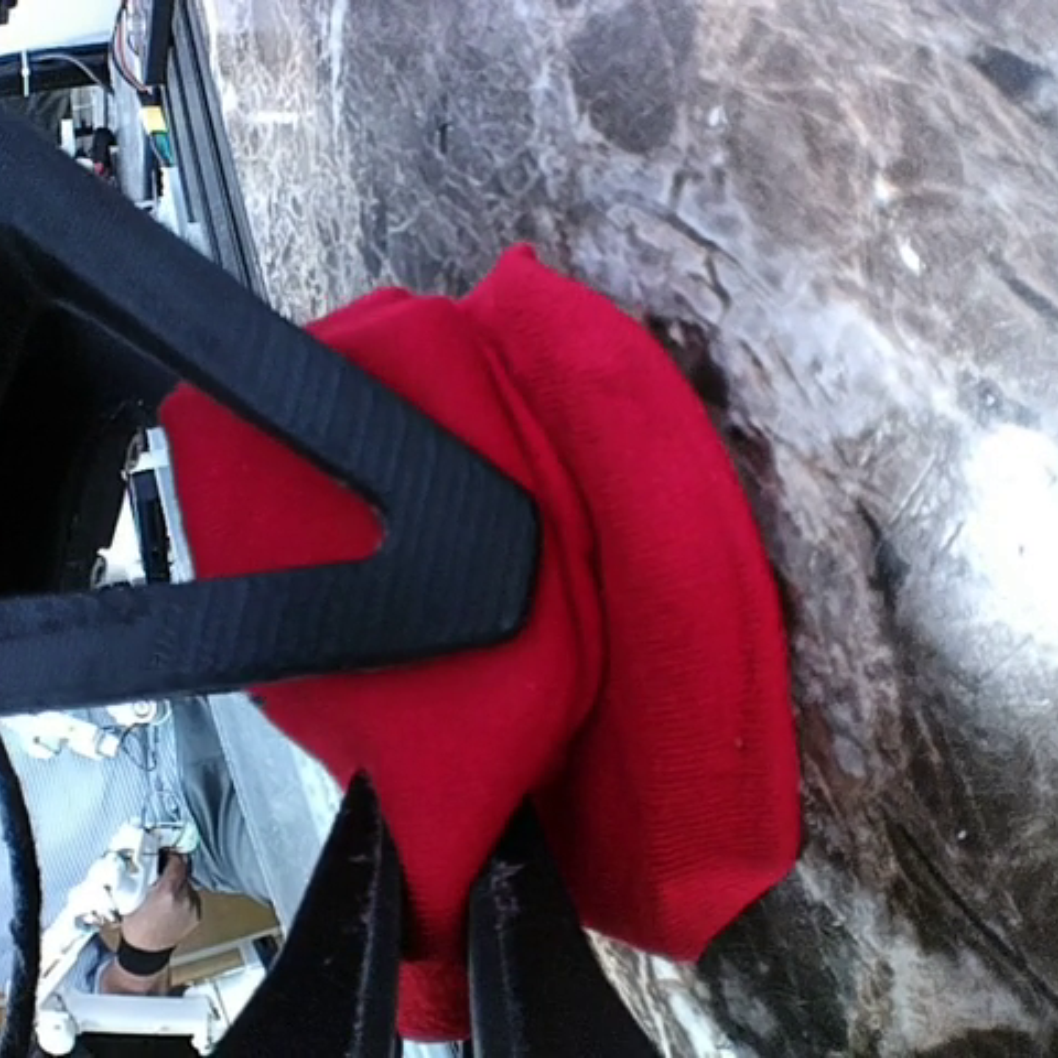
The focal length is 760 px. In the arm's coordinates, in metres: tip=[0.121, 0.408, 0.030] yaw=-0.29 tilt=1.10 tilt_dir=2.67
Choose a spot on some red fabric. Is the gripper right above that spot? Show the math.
Red fabric: pixel (635, 706)
Spot straight below the gripper: (591, 742)
Error right in the image ≈ 0.014 m
Error up in the image ≈ 0.019 m
Image right, in the arm's axes = (cos(yaw), sin(yaw)) = (cos(-0.29), sin(-0.29)) = (0.958, -0.286)
Image up, in the arm's axes = (-sin(yaw), cos(yaw)) = (0.286, 0.958)
Move = error right · image right + error up · image up = 0.014 · (0.958, -0.286) + 0.019 · (0.286, 0.958) = (0.019, 0.014) m
Goal = tip + move = (0.121, 0.408) + (0.019, 0.014) = (0.140, 0.422) m
Distance to move = √(0.019² + 0.014²) = 0.024 m
Lined up (within 0.02 m)? 0.024 ≥ 0.02, so no
